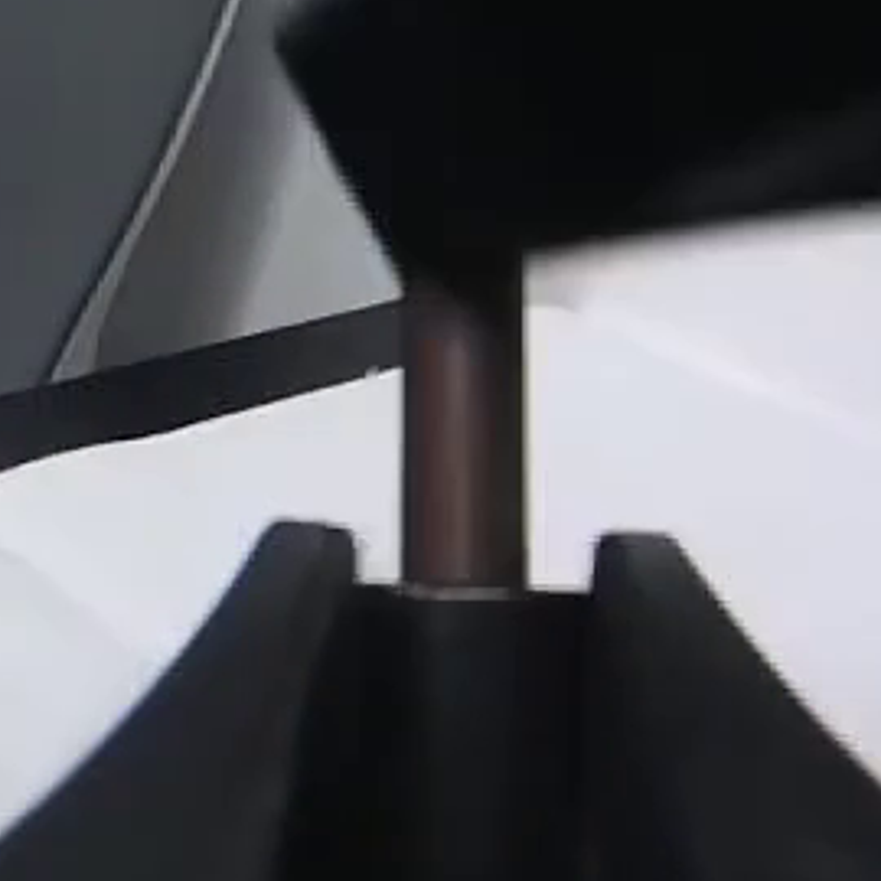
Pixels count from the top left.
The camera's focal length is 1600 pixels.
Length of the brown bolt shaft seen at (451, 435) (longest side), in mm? 21 mm.
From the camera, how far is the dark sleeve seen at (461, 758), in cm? 10.3 cm.
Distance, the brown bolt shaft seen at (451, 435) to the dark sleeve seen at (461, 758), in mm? 21 mm.
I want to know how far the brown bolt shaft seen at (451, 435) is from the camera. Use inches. 4.3 in.
